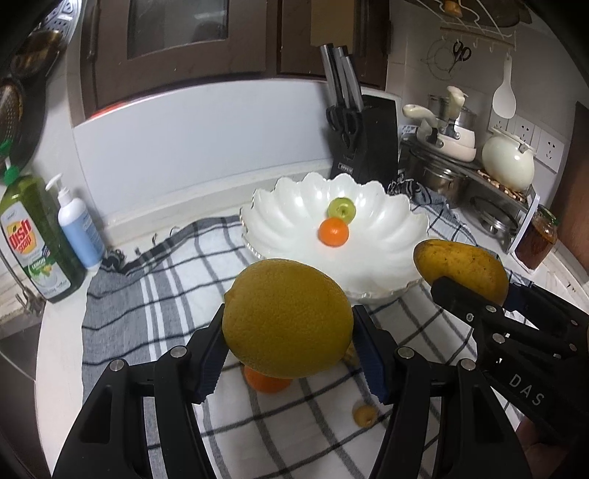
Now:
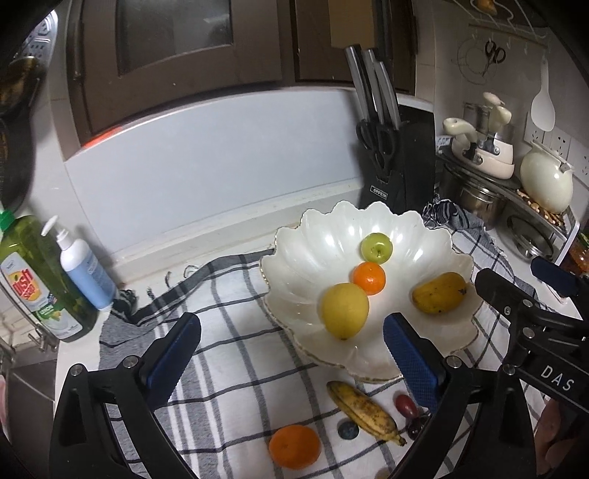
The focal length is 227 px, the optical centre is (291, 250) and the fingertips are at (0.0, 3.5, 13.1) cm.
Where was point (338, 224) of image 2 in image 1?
[308, 190]
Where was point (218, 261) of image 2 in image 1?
[201, 221]
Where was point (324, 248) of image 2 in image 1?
[295, 209]
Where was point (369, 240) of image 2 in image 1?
[334, 203]
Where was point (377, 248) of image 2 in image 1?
[341, 208]
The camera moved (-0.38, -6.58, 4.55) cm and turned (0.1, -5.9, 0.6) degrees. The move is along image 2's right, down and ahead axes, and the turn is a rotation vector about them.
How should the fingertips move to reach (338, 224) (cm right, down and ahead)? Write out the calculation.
Same point in image 1: (308, 190)
Lens distortion: small
Corrected for the turn = (308, 190) rotated by (-0.1, 5.9, -0.6) degrees = (331, 189)
Disparity in y = 189 - 224 = -35 px
Pixels from centre = 189 - 250 = -61 px
Depth = (focal length * move down - pixels from centre * move ahead) / disparity = (227 * (-6.58) - (-61) * 4.55) / (-35) = (-1493.66 - (-277.55)) / (-35) = -1216.11 / (-35) = 34.7 cm
Right of the camera = (x - centre x) * depth / focal length = (338 - 291) * 34.7 / 227 = 7.2 cm
Down from the camera = (y - centre y) * depth / focal length = (224 - 250) * 34.7 / 227 = -4.0 cm
From the fingertips = (right, down, depth) - fingertips = (7.2, -4.0, 34.7) - (0.0, 3.5, 13.1) = (7.2, -7.5, 21.6) cm
Between the fingers? no
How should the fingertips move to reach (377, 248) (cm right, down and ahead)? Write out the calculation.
Same point in image 1: (341, 208)
Lens distortion: small
Corrected for the turn = (341, 208) rotated by (-0.1, 5.9, -0.6) degrees = (366, 207)
Disparity in y = 207 - 248 = -41 px
Pixels from centre = 207 - 250 = -43 px
Depth = (focal length * move down - pixels from centre * move ahead) / disparity = (227 * (-6.58) - (-43) * 4.55) / (-41) = (-1493.66 - (-195.65)) / (-41) = -1298.01 / (-41) = 31.7 cm
Right of the camera: about 12.6 cm
Down from the camera: about -0.3 cm
From the fingertips = (right, down, depth) - fingertips = (12.6, -0.3, 31.7) - (0.0, 3.5, 13.1) = (12.6, -3.8, 18.6) cm
Between the fingers? no
